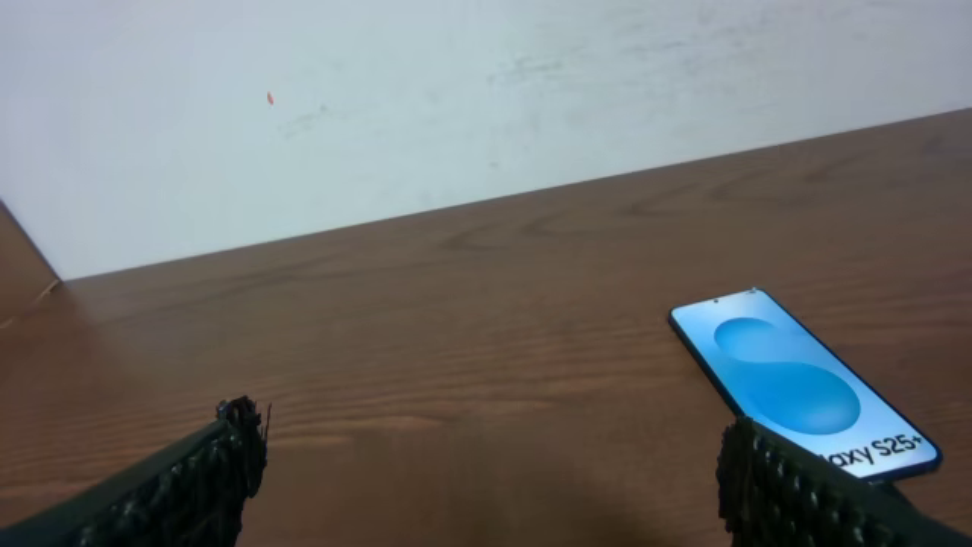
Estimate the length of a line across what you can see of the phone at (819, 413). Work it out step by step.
Physical size ~ 15.2 cm
Edges: (696, 303), (892, 479)
Size in the image = sqrt((892 - 696)**2 + (479 - 303)**2) = 263 px
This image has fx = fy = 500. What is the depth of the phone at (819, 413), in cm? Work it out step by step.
Depth = focal length * physical size / size in the image = 500 * 15.2 / 263 = 28.9 cm
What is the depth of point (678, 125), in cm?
59.2
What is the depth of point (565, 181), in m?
0.617
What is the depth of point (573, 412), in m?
0.311
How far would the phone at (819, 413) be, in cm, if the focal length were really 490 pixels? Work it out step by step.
Depth = focal length * physical size / size in the image = 490 * 15.2 / 263 = 28.3 cm
